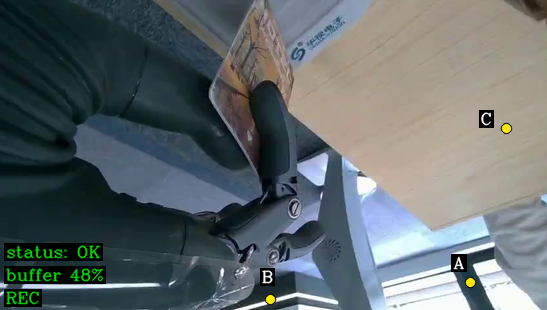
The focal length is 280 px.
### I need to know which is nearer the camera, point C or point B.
Point C

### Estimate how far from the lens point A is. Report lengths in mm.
3158 mm

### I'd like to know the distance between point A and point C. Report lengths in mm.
3799 mm

